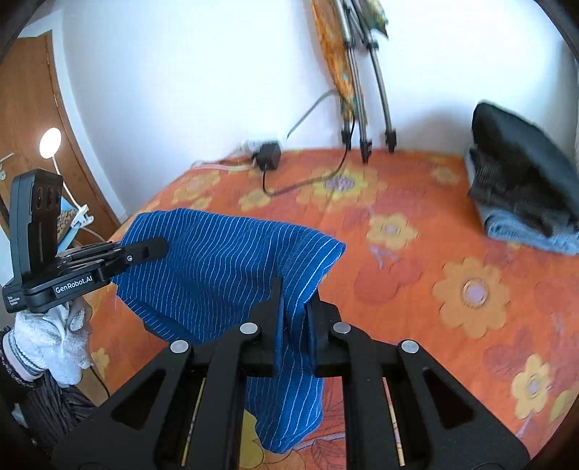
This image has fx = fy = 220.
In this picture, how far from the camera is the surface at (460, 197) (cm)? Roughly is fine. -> Depth: 29 centimeters.
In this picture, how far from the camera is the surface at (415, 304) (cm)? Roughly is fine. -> Depth: 19 centimeters.
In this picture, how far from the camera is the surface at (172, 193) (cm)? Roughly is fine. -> Depth: 60 centimeters.
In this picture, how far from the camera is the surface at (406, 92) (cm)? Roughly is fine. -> Depth: 37 centimeters.
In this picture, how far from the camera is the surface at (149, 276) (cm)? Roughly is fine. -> Depth: 16 centimeters.
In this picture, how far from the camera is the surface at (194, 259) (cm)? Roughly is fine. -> Depth: 16 centimeters.
